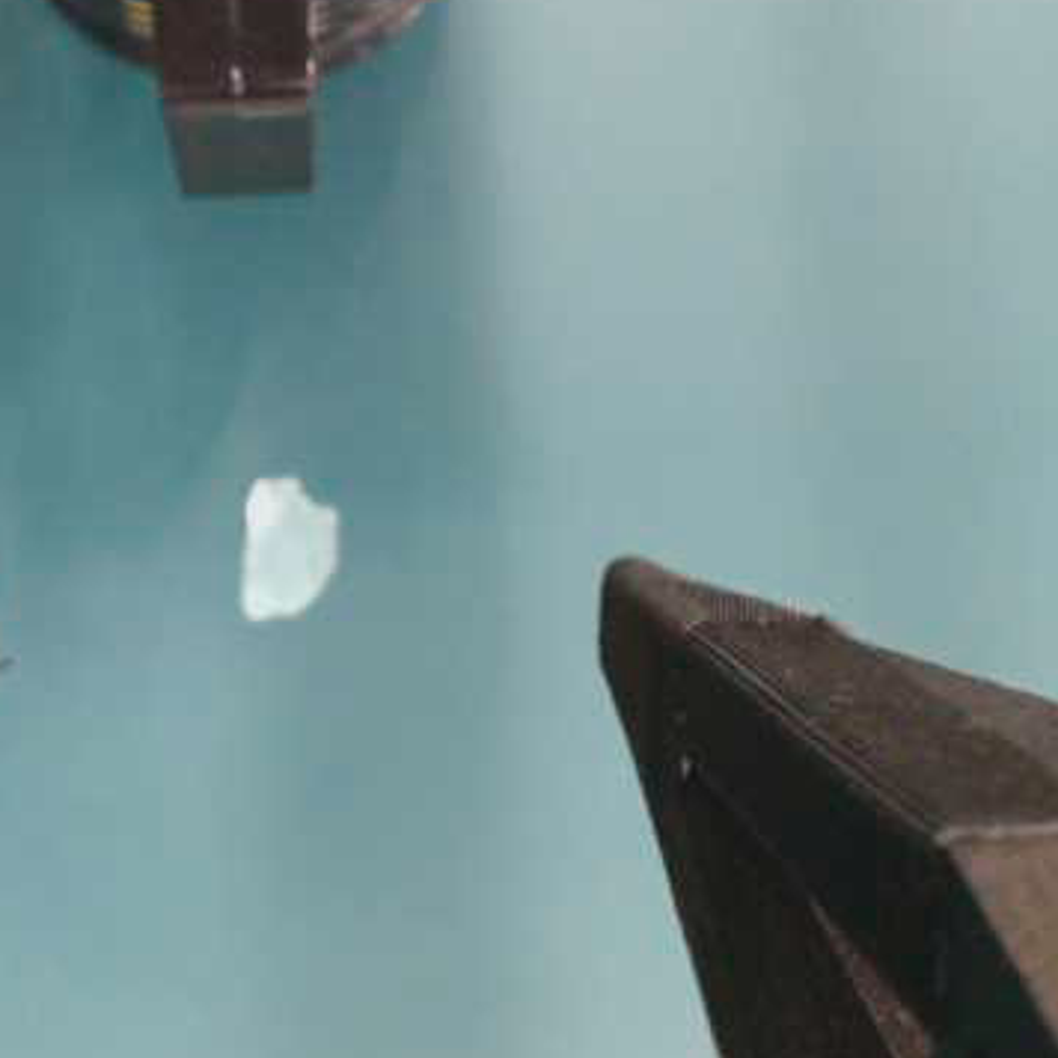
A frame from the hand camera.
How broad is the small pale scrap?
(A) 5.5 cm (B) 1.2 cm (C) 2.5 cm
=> (B)
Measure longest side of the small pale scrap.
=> 1.8 cm
